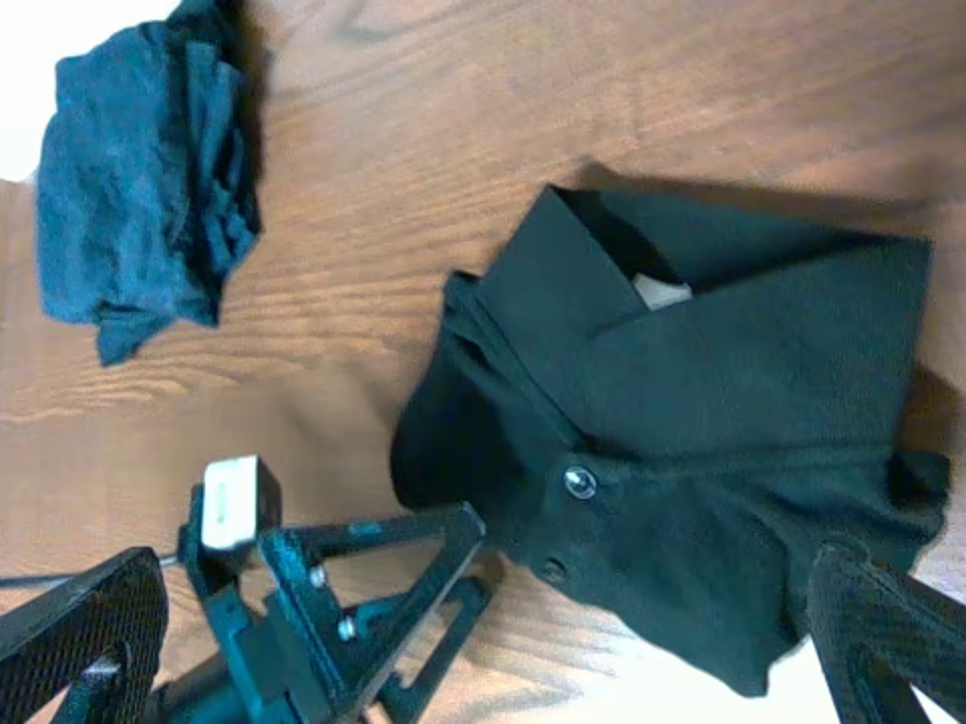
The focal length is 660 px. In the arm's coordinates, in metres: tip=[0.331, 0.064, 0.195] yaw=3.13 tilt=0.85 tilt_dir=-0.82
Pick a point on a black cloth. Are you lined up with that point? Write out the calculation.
Black cloth: pixel (709, 409)
Spot straight below the gripper: (780, 517)
Error right in the picture ≈ -0.017 m
Error up in the picture ≈ 0.038 m
Picture right, in the arm's axes = (cos(yaw), sin(yaw)) = (cos(3.13), sin(3.13)) = (-1.000, 0.012)
Picture up, in the arm's axes = (-sin(yaw), cos(yaw)) = (-0.012, -1.000)
Move = error right · picture right + error up · picture up = -0.017 · (-1.000, 0.012) + 0.038 · (-0.012, -1.000) = (0.017, -0.038) m
Target = tip + move = (0.331, 0.064) + (0.017, -0.038) = (0.348, 0.026) m
Length of the move = √(0.017² + (-0.038)²) = 0.042 m
Lined up (within 0.02 m)? 0.042 ≥ 0.02, so no
